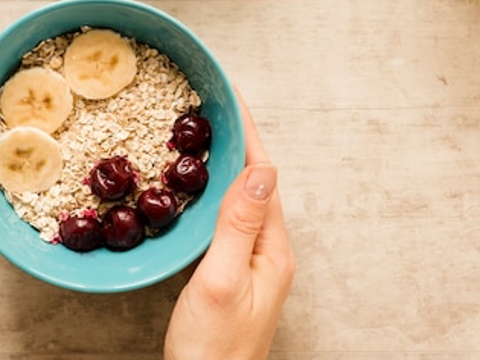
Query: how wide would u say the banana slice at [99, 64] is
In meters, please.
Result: 0.036m.
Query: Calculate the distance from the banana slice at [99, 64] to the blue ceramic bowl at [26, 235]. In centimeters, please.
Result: 9.6cm.
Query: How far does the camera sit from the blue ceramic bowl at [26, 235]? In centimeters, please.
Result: 58.8cm.
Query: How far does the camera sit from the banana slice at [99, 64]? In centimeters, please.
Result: 59.7cm.
